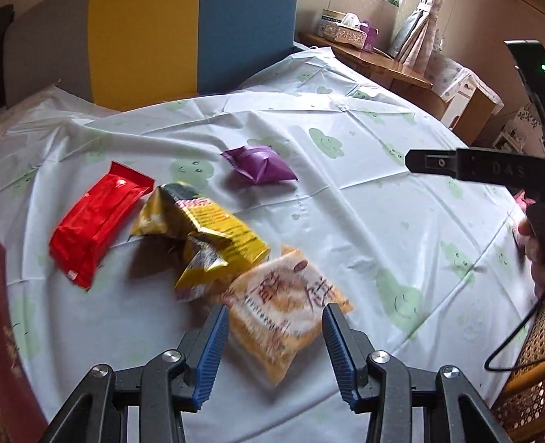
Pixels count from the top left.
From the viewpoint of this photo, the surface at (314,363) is one hundred forty-eight millimetres away.
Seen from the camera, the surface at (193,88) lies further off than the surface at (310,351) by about six hundred fifteen millimetres.
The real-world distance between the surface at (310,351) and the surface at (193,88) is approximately eight hundred ninety millimetres.
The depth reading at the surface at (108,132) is two hundred fifty-three millimetres.
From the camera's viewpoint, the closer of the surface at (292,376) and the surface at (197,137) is the surface at (292,376).
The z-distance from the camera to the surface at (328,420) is one hundred twenty-two millimetres.
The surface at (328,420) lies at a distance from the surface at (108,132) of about three hundred seventy-one millimetres.
